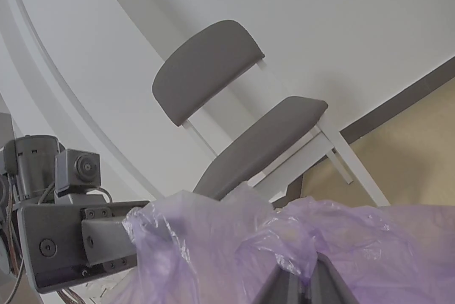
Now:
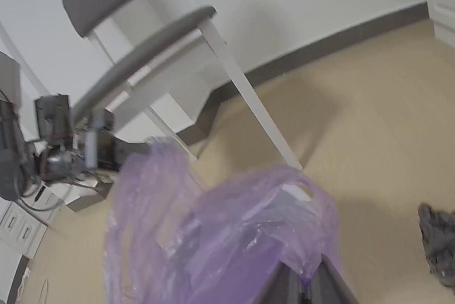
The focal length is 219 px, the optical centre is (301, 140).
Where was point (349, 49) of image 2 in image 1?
[419, 103]
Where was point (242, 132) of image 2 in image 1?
[333, 201]
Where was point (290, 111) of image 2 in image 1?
[379, 175]
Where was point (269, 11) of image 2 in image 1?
[339, 82]
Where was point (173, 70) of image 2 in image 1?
[295, 162]
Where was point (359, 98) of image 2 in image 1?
[445, 153]
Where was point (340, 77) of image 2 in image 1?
[420, 133]
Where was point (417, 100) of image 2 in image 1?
out of view
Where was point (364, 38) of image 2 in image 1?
[431, 89]
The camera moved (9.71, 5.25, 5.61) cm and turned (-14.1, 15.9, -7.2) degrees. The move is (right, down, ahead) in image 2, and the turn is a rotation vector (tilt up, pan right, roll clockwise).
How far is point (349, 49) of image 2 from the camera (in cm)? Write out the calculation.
Match in image 1: (419, 103)
Lens distortion: too large to triangulate
Depth ≈ 97.8 cm
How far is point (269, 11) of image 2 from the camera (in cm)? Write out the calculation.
Match in image 1: (339, 82)
Lens distortion: too large to triangulate
Depth ≈ 85.6 cm
